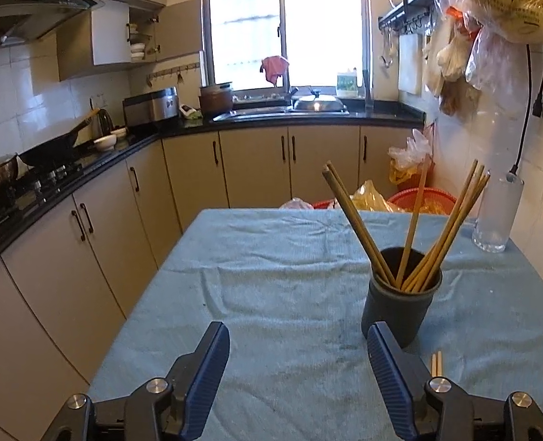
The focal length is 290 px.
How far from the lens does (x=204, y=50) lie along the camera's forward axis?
1781mm

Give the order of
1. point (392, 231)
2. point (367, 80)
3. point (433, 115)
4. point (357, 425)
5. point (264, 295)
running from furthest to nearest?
point (367, 80)
point (433, 115)
point (392, 231)
point (264, 295)
point (357, 425)

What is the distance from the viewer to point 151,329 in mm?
356

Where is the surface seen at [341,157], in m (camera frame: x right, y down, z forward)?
(0.353, -0.327, 1.448)

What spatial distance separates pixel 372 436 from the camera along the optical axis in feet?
0.689

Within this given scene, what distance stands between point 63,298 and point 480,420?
1.125m

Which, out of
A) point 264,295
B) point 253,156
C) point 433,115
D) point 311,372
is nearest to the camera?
point 311,372

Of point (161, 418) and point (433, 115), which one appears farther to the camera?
point (433, 115)

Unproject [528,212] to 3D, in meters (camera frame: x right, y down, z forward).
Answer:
(0.634, -0.043, 0.522)

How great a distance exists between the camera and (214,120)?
5.142ft

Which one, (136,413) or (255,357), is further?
(255,357)

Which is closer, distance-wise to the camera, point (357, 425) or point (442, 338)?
point (357, 425)

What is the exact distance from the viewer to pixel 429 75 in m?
0.943

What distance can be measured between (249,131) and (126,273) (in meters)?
0.913

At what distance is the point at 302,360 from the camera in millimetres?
302

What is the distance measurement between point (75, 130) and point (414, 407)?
1348 mm

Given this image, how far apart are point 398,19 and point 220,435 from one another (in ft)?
5.778

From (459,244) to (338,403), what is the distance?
39.8 centimetres

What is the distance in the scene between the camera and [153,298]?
412mm

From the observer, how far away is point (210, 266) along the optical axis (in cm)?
47.5

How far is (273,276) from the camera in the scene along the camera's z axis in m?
0.441

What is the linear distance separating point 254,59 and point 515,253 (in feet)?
6.456

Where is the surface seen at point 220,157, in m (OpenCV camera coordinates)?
(-0.278, -0.343, 1.537)
